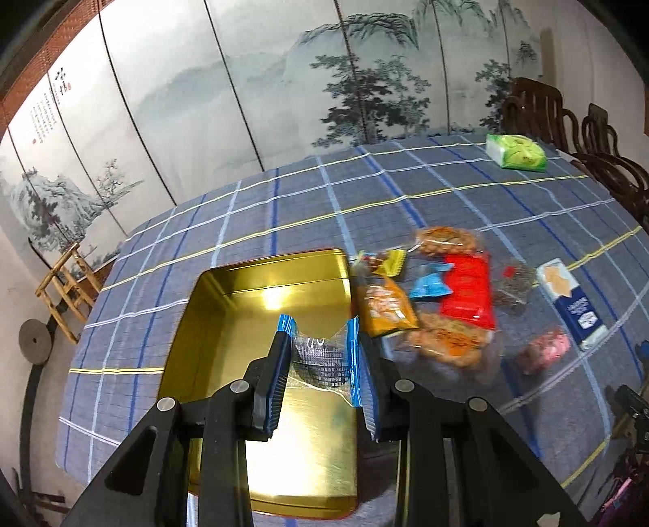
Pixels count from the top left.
**Looking at this photo, what's the depth of pixel x=266, y=103?**
Approximately 0.842 meters.

**Find the open gold tin. Give the pixel, then the depth in meters.**
x=227, y=324, 0.275 meters

**Point to a light blue wrapper, then give the depth in meters.**
x=430, y=286, 0.227 meters

**At which pixel can you see a red packet, and how far away, in meters?**
x=469, y=292, 0.220 meters

**Which is nearer to us in this shot, pixel x=414, y=305 or pixel x=468, y=455?**
Pixel x=468, y=455 is in front.

